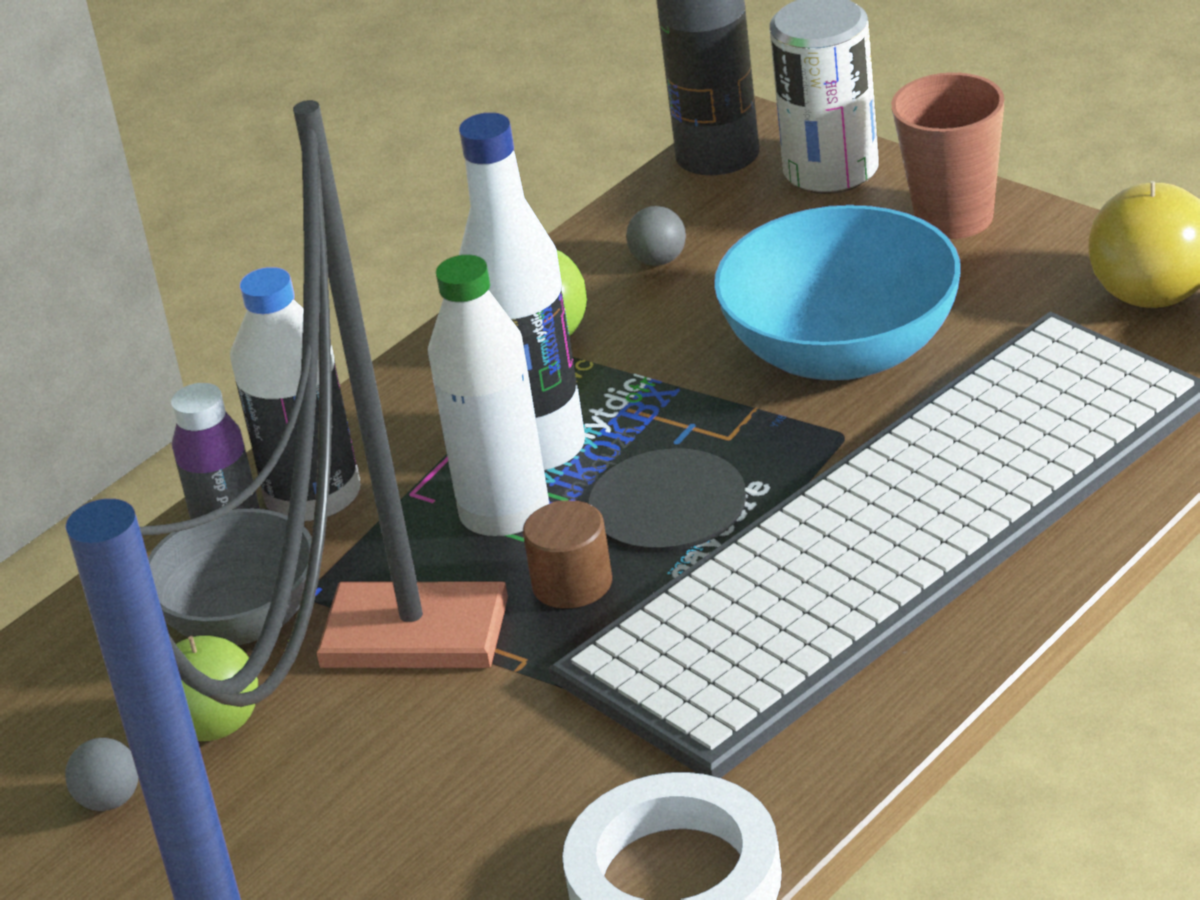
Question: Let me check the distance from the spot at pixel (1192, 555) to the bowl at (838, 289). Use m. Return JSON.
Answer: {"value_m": 1.30}

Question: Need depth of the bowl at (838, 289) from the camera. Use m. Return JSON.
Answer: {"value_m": 1.95}

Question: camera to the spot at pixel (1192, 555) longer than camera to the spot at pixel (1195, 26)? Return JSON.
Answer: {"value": false}

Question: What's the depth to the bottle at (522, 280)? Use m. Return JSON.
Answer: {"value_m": 1.77}

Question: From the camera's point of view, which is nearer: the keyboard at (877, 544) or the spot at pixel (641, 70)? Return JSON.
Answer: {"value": "keyboard at (877, 544)"}

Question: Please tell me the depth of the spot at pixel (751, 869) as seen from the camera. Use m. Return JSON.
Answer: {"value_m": 1.53}

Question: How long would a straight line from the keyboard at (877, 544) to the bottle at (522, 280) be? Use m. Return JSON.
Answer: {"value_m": 0.26}

